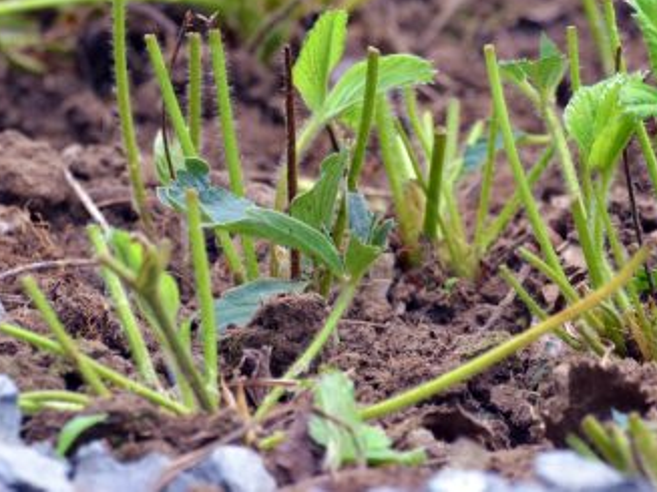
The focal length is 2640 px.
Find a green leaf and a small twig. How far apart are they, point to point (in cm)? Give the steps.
Green leaf: pixel (248, 215), depth ~ 83.5 cm
Small twig: pixel (3, 278), depth ~ 89.2 cm
Difference across the image ~ 8.7 cm
Depth difference = 89.2 - 83.5 = 5.7 cm
Straight-line distance = sqrt(difference across the image**2 + depth difference**2) = sqrt(8.7**2 + 5.7**2) = 10.4 cm
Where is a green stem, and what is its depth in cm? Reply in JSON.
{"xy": [123, 3], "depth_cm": 88.8}
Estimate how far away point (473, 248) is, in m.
0.932
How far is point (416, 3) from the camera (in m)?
1.220
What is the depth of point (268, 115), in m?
1.089
